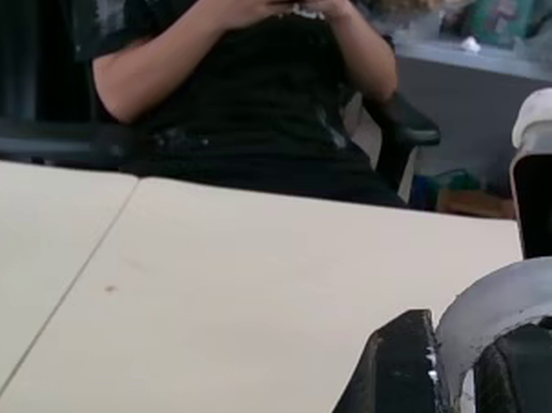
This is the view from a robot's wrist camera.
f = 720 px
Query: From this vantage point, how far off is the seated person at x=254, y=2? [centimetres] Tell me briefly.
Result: Approximately 100.1 cm.
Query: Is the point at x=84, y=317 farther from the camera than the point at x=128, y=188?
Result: No.
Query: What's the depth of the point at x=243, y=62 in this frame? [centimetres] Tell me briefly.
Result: Roughly 109.3 cm from the viewpoint.
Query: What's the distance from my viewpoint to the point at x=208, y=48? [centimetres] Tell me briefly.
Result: 106.3 cm from the camera.
